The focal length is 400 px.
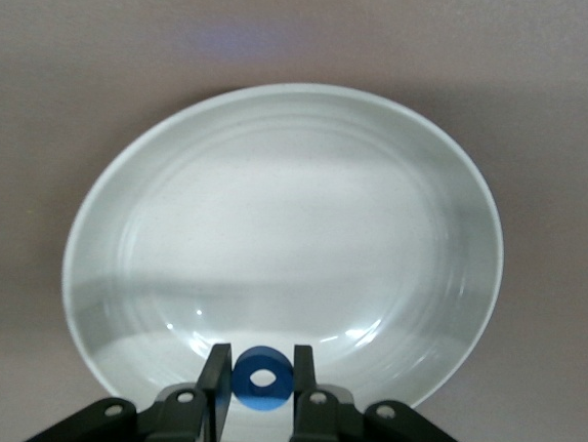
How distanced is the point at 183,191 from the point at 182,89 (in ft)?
0.139

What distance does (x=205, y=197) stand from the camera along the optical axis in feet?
0.578

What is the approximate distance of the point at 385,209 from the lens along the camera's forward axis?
188 mm

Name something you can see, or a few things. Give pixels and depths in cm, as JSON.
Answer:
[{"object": "beige plate", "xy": [390, 172], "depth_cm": 17.9}]

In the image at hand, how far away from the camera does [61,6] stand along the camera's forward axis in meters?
0.143

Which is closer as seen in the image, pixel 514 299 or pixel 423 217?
pixel 423 217

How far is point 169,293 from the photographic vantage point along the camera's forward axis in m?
0.195

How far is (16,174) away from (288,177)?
117mm

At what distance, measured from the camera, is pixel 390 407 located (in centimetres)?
10.9

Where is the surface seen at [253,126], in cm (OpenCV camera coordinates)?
(-1.6, -3.8, 16.0)

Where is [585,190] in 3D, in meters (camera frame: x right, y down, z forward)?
(0.148, -0.016, 0.201)

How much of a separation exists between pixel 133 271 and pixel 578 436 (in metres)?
0.330

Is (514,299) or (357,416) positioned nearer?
(357,416)

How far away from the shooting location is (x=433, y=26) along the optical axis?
0.160 meters

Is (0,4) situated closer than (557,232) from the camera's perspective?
Yes

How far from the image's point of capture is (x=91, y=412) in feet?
0.353

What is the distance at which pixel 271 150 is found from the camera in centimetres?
17.0

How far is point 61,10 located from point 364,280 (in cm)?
17.3
